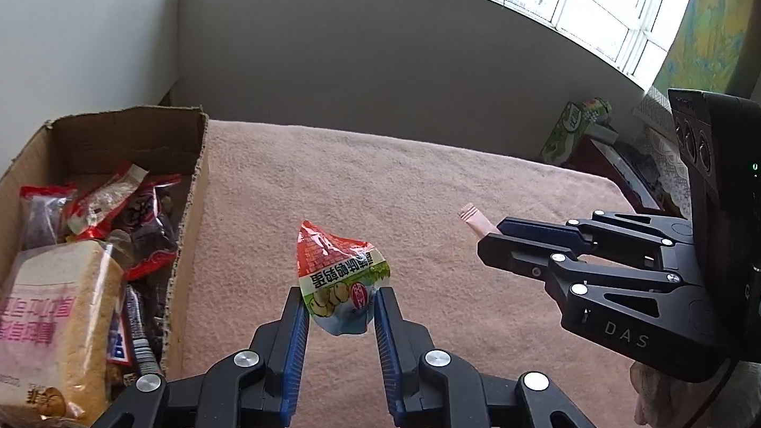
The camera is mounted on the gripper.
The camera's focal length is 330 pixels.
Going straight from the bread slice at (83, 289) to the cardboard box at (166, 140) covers 0.156 m.
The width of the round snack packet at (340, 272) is 0.028 m.
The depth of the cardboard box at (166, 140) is 0.241 m.
